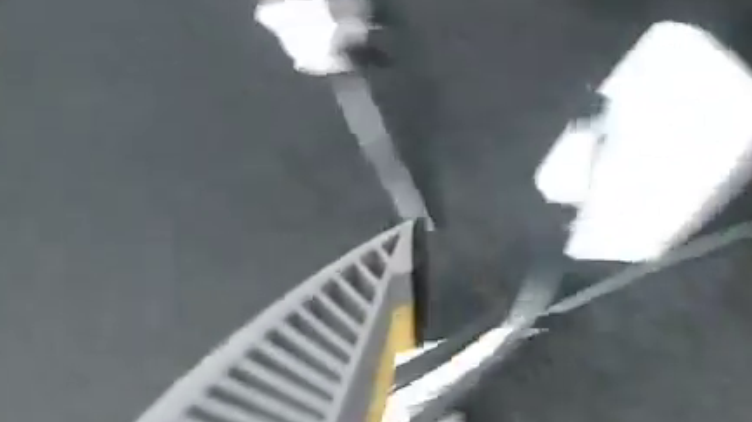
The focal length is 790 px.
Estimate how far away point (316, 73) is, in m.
0.28
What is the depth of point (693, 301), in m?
0.19
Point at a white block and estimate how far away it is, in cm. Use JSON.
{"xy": [672, 143], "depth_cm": 18.6}
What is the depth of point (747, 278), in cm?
18.5
